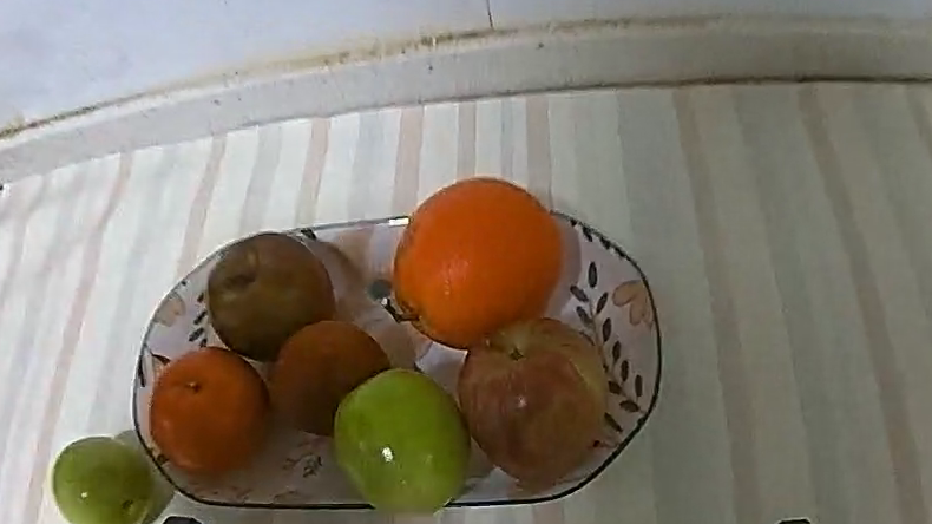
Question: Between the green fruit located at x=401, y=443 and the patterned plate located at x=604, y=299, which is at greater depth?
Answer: The patterned plate is the farther one.

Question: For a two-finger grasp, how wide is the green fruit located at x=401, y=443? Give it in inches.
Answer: About 2.1 in, judging by the image.

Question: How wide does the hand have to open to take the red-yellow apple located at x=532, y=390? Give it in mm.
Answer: Somewhere near 62 mm.

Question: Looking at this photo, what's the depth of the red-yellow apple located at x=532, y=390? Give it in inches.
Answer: 11.4 in, roughly.

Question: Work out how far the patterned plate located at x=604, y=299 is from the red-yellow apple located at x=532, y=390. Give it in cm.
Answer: Around 9.9 cm, point to point.

